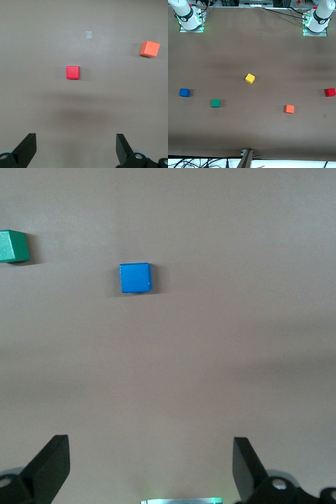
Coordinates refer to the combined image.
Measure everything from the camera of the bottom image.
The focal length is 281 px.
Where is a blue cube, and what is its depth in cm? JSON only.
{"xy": [135, 278], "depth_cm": 48.8}
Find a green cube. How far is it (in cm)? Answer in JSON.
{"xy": [7, 247], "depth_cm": 47.6}
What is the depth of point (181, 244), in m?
0.52
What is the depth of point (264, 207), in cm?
49.6
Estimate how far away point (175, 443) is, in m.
0.63
